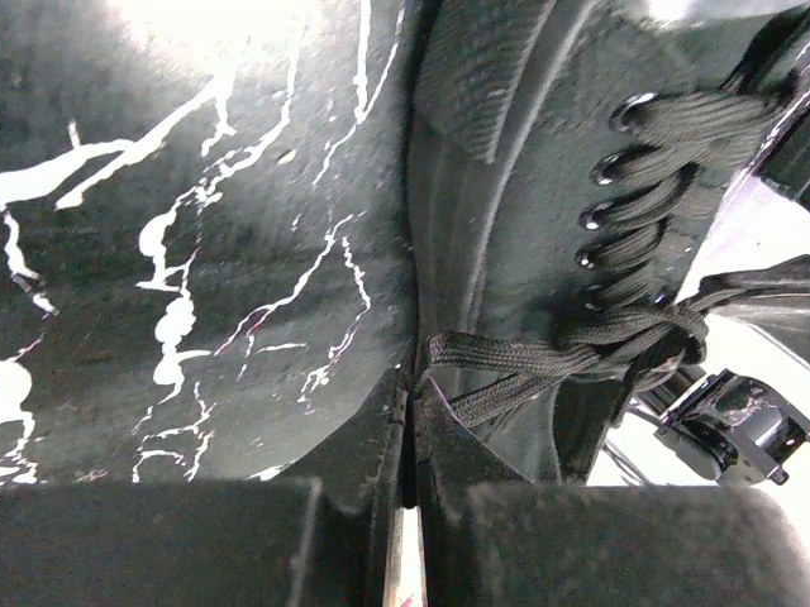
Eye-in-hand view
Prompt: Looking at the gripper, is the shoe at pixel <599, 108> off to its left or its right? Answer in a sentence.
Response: With the gripper as reference, the shoe at pixel <599, 108> sits to the right.

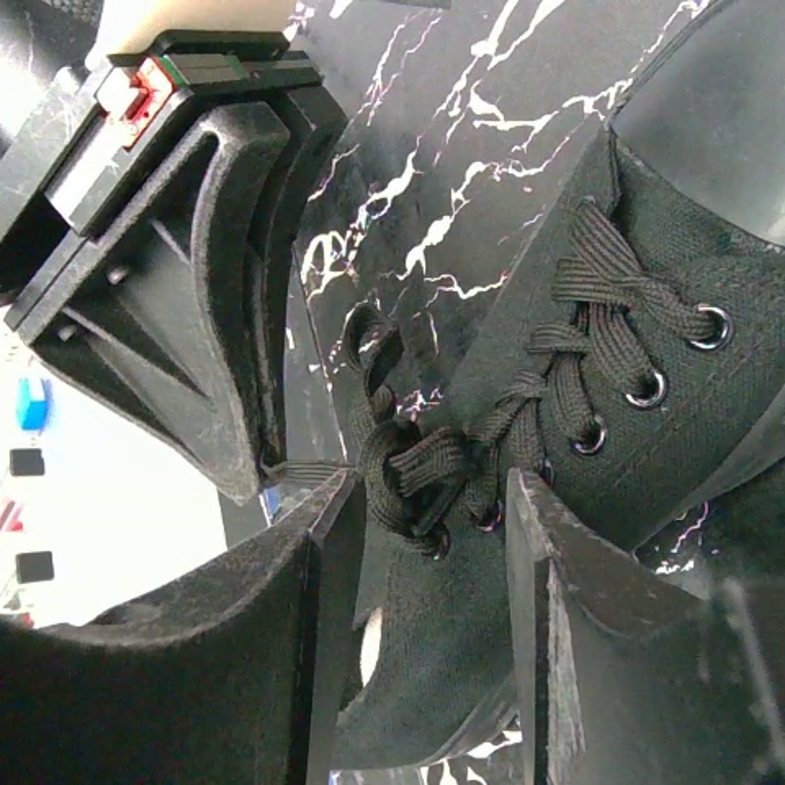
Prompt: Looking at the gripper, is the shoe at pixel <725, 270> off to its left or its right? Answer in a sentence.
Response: With the gripper as reference, the shoe at pixel <725, 270> sits to the right.

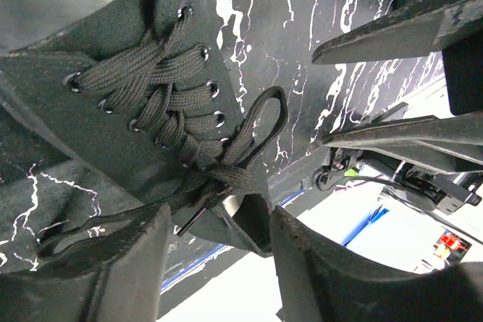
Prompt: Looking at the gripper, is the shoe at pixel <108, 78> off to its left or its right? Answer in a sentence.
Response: With the gripper as reference, the shoe at pixel <108, 78> sits to the left.

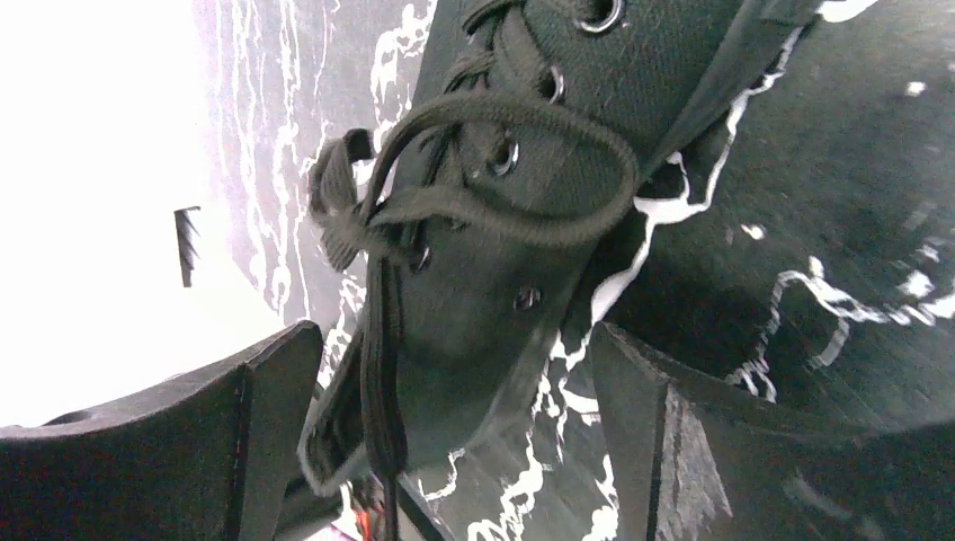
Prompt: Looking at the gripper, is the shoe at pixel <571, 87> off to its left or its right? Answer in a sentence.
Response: With the gripper as reference, the shoe at pixel <571, 87> sits to the right.

